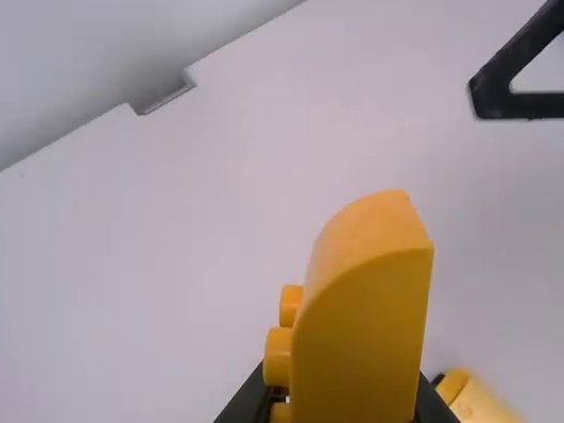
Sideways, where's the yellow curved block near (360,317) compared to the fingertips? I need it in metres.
0.003 metres right.
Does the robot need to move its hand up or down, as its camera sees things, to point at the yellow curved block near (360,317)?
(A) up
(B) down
A
